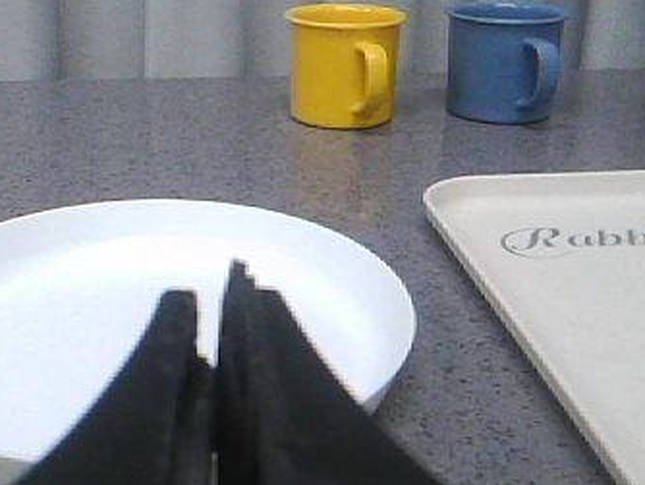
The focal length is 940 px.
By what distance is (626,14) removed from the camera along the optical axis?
2.469ft

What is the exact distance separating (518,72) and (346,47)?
10.8 centimetres

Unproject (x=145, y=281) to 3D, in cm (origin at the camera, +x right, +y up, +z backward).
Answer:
(-7.2, -1.6, -38.6)

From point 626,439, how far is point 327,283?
4.88 inches

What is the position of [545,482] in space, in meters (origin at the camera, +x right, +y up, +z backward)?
(0.061, -0.066, -0.281)

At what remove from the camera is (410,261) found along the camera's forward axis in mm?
415

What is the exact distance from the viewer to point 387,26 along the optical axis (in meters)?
0.57

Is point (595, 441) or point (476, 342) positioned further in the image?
point (476, 342)

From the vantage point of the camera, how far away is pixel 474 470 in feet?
0.93

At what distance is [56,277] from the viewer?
1.251 feet

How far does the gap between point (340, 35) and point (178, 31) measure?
18.7cm

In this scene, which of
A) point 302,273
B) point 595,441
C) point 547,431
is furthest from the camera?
point 302,273

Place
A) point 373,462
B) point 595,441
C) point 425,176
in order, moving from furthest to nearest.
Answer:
1. point 425,176
2. point 595,441
3. point 373,462

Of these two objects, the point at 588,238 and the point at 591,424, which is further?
the point at 588,238

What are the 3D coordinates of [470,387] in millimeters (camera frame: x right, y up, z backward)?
(48, -47, -325)

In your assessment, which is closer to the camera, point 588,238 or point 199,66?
point 588,238

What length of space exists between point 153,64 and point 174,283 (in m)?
0.36

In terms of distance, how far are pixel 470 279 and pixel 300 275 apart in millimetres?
71

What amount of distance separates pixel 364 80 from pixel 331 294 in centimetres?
23.9

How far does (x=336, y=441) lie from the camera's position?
8.4 centimetres

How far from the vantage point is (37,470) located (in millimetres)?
77

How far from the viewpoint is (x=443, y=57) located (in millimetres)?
756

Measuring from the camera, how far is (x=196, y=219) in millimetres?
412
